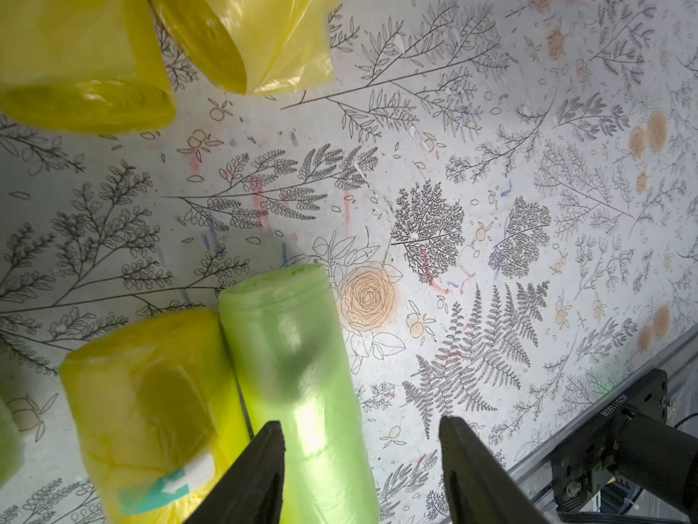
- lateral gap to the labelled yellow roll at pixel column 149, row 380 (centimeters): 6.8 to the left
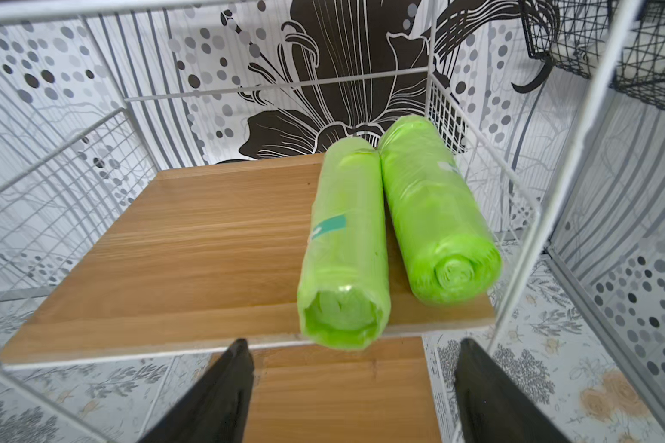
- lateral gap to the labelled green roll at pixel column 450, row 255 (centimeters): 4.7 to the right
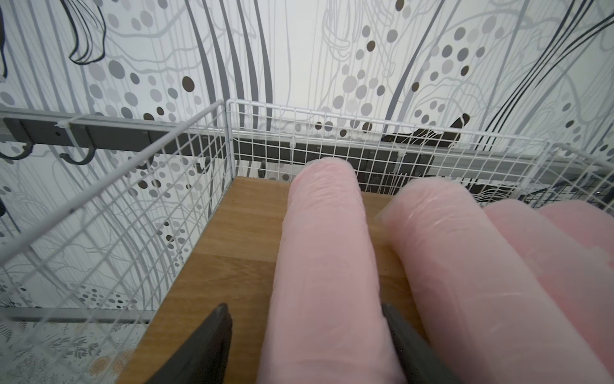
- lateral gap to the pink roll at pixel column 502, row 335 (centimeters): 7.0 to the right
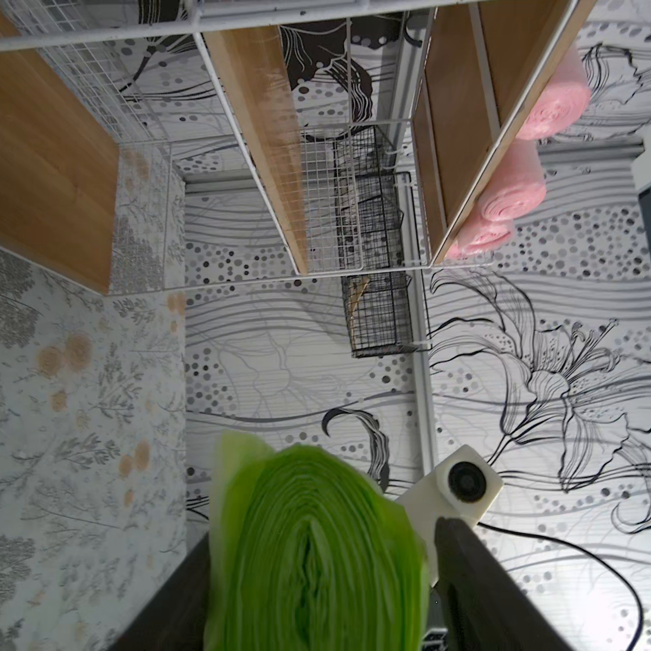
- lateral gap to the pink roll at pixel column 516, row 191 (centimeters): 14.4 to the right
